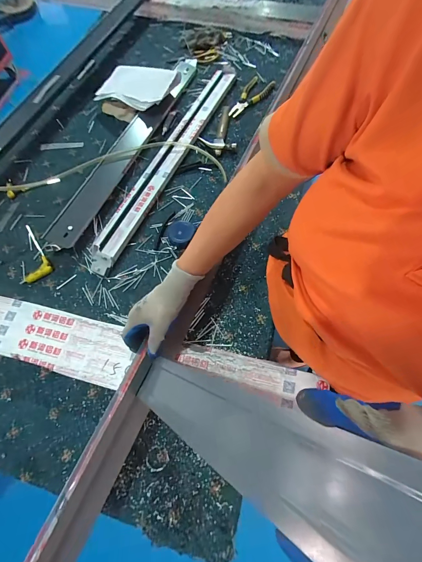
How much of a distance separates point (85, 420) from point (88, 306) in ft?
0.74

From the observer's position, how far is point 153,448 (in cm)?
49.0

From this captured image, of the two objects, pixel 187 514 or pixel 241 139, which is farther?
pixel 241 139

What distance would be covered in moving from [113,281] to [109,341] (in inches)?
6.22

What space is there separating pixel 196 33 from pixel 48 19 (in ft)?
5.96

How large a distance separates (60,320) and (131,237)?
0.24 metres

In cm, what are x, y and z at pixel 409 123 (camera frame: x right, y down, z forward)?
(12.5, -9.9, 17.2)

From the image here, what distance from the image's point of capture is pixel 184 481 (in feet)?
1.53

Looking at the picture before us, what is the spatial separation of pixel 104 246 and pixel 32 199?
0.890 ft

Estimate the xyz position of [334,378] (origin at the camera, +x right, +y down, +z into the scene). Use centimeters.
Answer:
(19.5, 15.5, 43.4)

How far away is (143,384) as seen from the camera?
1.452ft

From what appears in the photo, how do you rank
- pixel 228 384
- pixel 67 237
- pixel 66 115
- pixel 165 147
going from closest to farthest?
pixel 228 384 → pixel 67 237 → pixel 165 147 → pixel 66 115

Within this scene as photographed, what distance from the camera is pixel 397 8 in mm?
158

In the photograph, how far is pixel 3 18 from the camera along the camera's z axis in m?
1.82

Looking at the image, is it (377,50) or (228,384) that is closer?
(377,50)

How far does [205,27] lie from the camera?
0.98 metres

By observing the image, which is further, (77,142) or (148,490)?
(77,142)

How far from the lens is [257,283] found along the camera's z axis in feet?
2.00

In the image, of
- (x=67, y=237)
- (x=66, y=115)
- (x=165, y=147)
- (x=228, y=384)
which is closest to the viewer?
(x=228, y=384)

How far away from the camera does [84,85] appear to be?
834mm

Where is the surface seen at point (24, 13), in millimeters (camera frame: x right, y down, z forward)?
(-1255, -1803, 1840)

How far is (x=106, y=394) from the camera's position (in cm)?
52.6

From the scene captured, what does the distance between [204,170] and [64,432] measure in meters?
0.68
